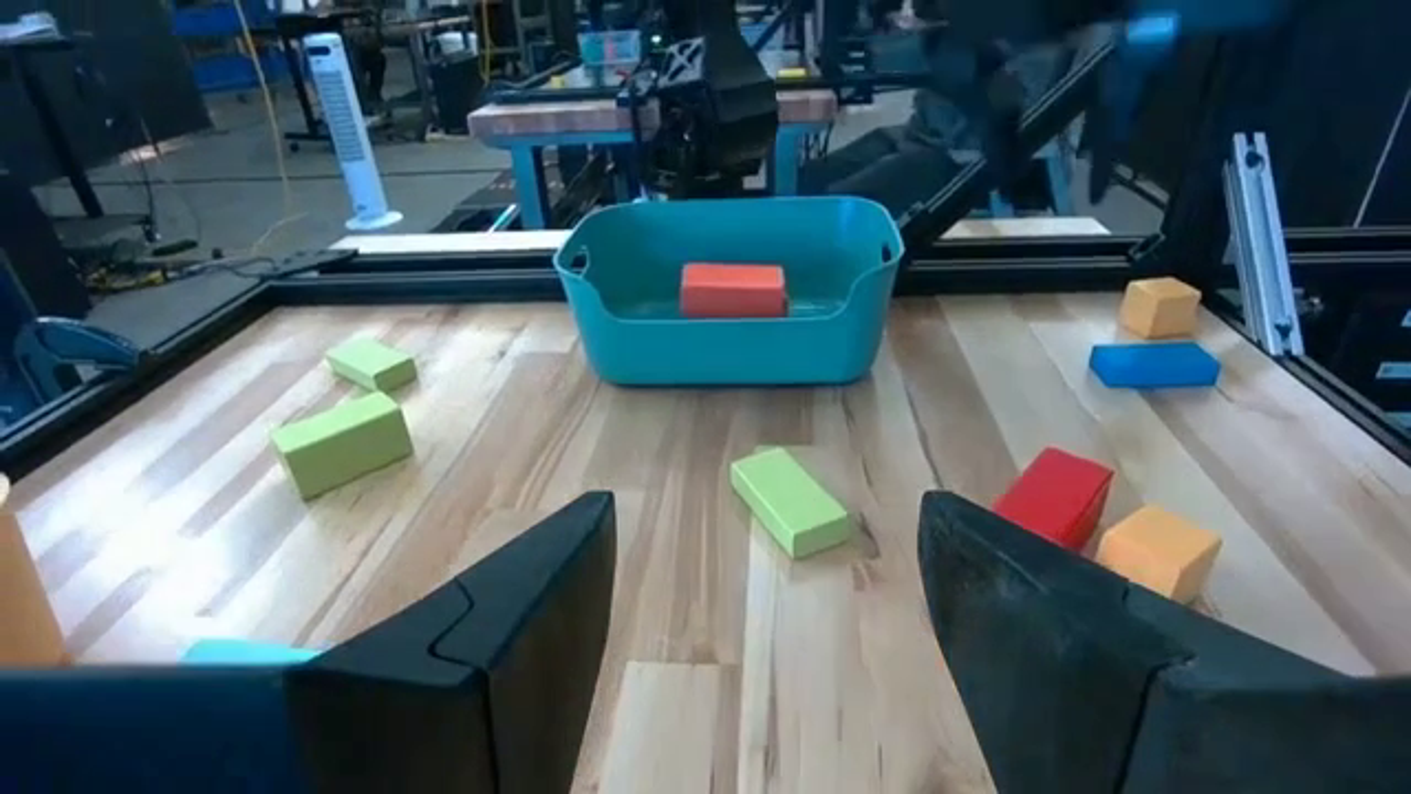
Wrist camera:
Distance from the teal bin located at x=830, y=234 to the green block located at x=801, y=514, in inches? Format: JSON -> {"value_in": 10.0}
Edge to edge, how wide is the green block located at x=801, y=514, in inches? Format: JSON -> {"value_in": 1.2}
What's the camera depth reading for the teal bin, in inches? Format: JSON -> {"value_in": 19.7}
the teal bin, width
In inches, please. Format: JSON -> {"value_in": 7.1}
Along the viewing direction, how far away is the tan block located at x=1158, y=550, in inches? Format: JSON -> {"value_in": 10.3}
